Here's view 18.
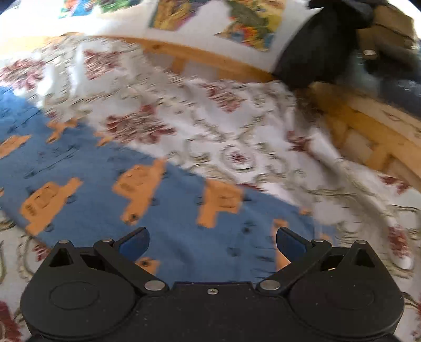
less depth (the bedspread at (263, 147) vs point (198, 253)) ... point (198, 253)
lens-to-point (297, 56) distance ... 44.5 centimetres
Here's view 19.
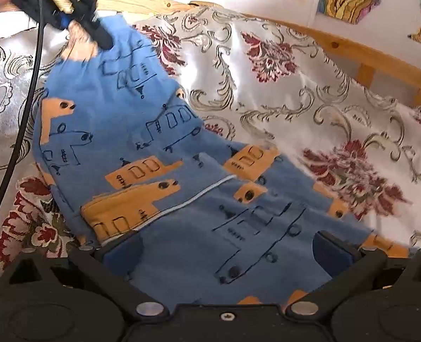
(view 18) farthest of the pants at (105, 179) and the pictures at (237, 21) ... the pictures
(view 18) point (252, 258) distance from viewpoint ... 17.4 centimetres
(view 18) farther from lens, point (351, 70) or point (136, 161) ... point (351, 70)
